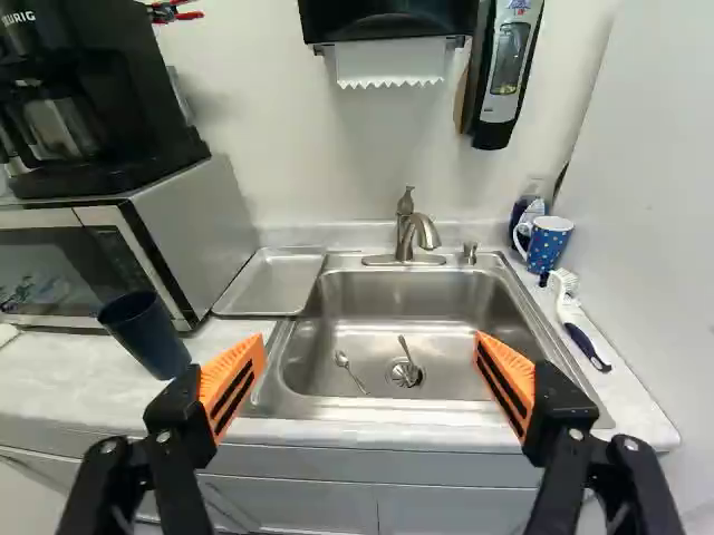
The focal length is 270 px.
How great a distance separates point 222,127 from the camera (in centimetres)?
72.9

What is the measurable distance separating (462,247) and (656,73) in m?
0.541

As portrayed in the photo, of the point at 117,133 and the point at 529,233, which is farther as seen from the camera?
the point at 529,233

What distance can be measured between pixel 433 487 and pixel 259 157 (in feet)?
3.038

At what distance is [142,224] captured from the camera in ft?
1.489

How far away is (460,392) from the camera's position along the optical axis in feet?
2.237

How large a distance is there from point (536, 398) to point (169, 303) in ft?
2.073

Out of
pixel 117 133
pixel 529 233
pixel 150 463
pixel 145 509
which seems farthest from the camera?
pixel 145 509

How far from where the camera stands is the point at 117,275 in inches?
19.67

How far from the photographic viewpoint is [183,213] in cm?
55.0

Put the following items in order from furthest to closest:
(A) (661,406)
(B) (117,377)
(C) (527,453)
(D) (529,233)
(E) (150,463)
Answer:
(D) (529,233) > (B) (117,377) > (A) (661,406) > (C) (527,453) > (E) (150,463)

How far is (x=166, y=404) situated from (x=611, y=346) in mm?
723

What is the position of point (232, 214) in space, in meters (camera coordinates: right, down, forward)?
(-0.372, -0.179, 0.735)

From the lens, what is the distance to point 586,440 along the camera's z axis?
10.1 centimetres

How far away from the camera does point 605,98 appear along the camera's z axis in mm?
546

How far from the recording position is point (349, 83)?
1.638 feet

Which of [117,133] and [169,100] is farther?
[169,100]

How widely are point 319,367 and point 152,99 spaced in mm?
700

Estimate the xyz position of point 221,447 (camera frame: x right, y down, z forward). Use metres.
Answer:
(-0.252, 0.293, 0.457)

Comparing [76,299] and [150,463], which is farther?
[76,299]

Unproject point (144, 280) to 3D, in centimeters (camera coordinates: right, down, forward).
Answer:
(-42.5, 0.3, 50.2)

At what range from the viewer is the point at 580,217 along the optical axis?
2.074 feet

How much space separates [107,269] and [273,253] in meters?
0.434
